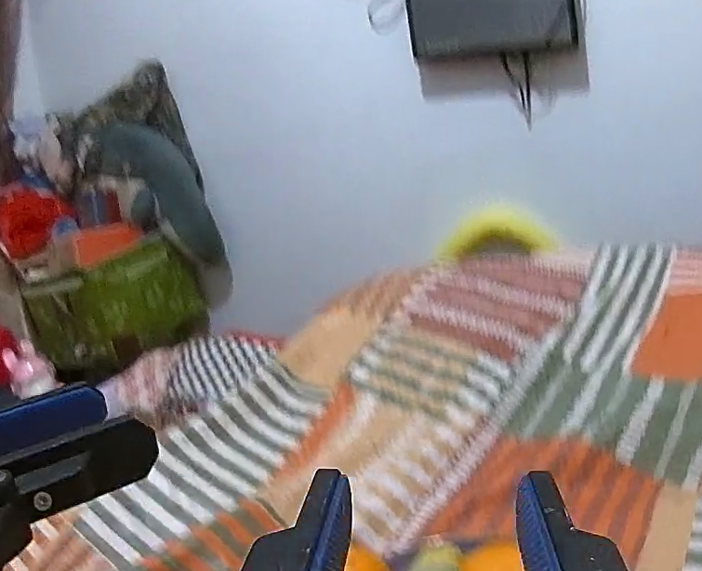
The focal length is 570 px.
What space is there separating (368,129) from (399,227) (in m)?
0.28

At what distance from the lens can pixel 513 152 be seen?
53.16 inches

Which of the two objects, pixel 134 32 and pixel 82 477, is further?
pixel 134 32

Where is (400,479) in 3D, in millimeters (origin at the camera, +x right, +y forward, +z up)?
(39, 458, -161)

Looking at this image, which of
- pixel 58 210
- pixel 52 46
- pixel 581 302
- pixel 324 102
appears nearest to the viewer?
pixel 581 302

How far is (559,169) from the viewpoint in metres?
1.32

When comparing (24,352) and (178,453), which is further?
(24,352)

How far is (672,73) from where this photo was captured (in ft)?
3.65

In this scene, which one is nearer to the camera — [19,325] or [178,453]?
[178,453]

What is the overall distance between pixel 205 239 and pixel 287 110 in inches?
18.05

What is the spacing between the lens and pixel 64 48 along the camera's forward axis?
5.983 feet

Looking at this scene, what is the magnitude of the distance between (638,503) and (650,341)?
0.23m

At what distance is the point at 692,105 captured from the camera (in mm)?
1118

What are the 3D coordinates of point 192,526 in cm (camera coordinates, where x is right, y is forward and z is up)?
(-14.8, 47.4, -21.2)

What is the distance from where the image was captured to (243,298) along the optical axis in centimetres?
187.4

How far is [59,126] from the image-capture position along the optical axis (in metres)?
1.70

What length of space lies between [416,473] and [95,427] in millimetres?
365

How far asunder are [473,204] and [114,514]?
3.878ft

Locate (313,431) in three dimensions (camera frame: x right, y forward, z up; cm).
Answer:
(-4.0, 57.8, -14.8)

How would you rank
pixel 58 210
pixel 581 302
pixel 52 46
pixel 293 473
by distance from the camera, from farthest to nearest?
pixel 52 46, pixel 58 210, pixel 581 302, pixel 293 473

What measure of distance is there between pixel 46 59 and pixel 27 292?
94.2cm

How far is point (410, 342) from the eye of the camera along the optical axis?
64.7 cm

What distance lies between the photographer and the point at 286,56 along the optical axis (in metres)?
1.50
